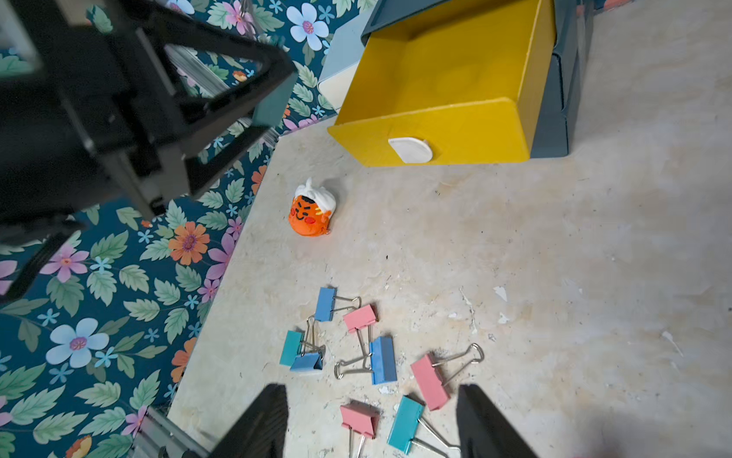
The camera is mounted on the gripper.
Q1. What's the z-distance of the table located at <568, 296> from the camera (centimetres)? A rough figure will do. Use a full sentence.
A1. The distance between the lens and the table located at <568, 296> is 30 centimetres.

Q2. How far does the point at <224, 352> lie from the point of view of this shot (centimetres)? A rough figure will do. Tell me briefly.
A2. The depth at the point at <224, 352> is 59 centimetres.

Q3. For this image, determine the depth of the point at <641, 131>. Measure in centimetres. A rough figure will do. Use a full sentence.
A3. The image puts the point at <641, 131> at a depth of 33 centimetres.

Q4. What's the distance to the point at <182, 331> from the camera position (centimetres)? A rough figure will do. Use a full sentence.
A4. In this image, the depth of the point at <182, 331> is roughly 74 centimetres.

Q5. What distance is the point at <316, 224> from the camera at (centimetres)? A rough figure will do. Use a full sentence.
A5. The z-distance from the camera to the point at <316, 224> is 55 centimetres.

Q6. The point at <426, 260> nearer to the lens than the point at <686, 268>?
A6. No.

